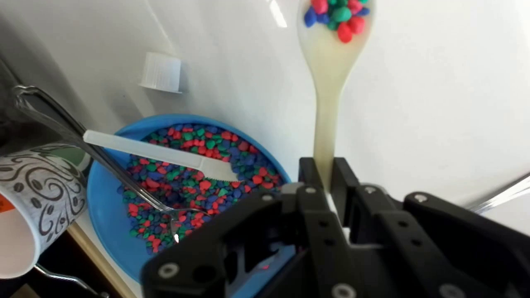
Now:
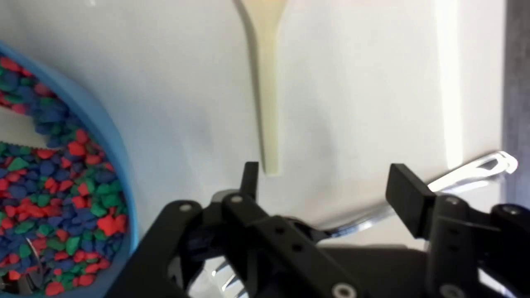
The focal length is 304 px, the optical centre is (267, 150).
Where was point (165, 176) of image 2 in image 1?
hidden
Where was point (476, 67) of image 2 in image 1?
out of view
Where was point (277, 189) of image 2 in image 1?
hidden
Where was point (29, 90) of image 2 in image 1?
[235, 149]
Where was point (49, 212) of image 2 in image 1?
hidden
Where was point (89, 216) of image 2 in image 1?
hidden
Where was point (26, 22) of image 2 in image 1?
[215, 105]
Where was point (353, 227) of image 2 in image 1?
hidden
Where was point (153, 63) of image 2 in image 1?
[291, 118]
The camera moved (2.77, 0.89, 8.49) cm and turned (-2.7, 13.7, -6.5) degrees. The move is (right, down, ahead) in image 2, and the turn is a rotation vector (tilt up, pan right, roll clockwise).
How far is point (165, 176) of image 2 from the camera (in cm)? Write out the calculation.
In image 1: hidden, so can't triangulate
Depth ≈ 20.4 cm
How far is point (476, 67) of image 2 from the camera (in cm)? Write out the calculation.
In image 1: out of view, so can't triangulate
Depth ≈ 18.1 cm
